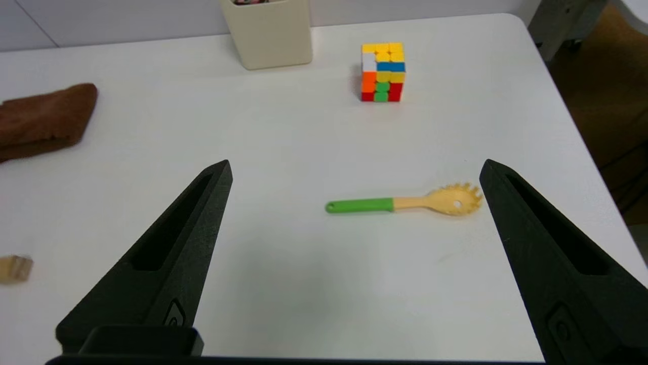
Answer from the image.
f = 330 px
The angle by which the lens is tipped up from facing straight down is 29°.
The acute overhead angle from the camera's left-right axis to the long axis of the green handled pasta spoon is 0°.
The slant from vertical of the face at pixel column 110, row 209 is 90°.
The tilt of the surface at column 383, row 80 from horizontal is 89°.
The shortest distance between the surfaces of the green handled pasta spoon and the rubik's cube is 14.4 cm.
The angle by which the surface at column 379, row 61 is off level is 1°.
